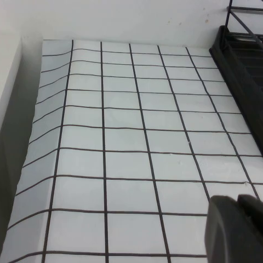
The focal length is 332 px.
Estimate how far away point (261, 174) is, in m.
0.358
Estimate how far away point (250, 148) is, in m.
0.391
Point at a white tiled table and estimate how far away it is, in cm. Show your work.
Pixel: (123, 142)
Opposite edges: (28, 152), (259, 152)
Size in pixels = 259 − 28 = 231 px
Real size ≈ 26.2 cm
Distance = focal length × real size / size in pixels = 332 × 26.2 / 231 = 37.7 cm
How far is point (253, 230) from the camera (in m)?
0.089
